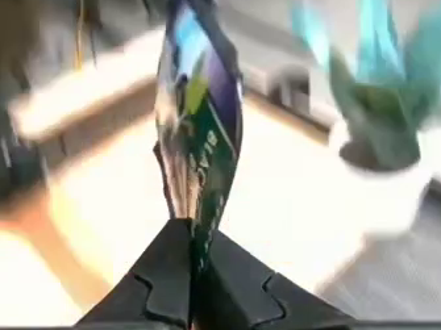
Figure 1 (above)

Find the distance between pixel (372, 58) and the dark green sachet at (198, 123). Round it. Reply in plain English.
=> Going straight from pixel (372, 58) to the dark green sachet at (198, 123) covers 13 in.
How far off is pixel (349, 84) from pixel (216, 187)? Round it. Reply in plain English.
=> As the crow flies, pixel (216, 187) to pixel (349, 84) is 12 in.
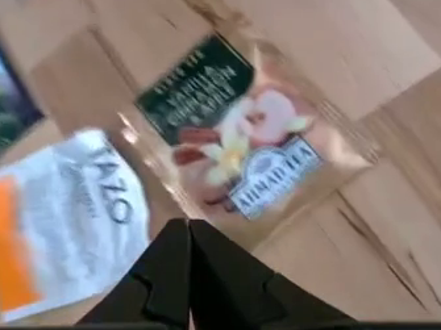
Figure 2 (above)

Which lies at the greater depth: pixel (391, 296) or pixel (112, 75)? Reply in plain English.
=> Of pixel (391, 296) and pixel (112, 75), the camera is farther from pixel (112, 75).
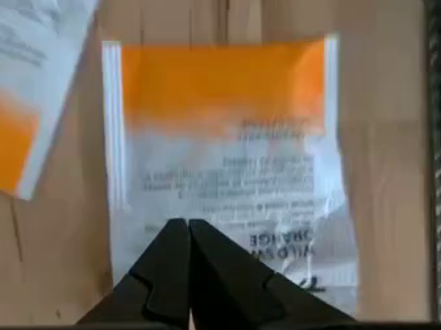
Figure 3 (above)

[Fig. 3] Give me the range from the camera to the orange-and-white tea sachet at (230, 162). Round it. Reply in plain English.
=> From the lens, the orange-and-white tea sachet at (230, 162) is about 5 in away.
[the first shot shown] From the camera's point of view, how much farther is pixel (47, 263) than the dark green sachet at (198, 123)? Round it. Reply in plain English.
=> Relative to the camera, pixel (47, 263) is deeper than the dark green sachet at (198, 123) by 14 in.
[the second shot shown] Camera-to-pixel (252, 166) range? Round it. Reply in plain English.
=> Relative to the camera, pixel (252, 166) sits at a depth of 6 in.
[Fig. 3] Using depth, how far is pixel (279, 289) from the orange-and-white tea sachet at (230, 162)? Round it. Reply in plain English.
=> The orange-and-white tea sachet at (230, 162) lies at a distance from pixel (279, 289) of about 2 in.
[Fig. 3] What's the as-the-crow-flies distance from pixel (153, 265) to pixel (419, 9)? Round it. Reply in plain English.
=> Pixel (153, 265) and pixel (419, 9) are 4 in apart.
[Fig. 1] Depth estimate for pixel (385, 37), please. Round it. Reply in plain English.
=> The depth of pixel (385, 37) is 15 in.
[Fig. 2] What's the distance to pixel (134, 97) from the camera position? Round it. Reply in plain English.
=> Pixel (134, 97) sits 7 in from the camera.
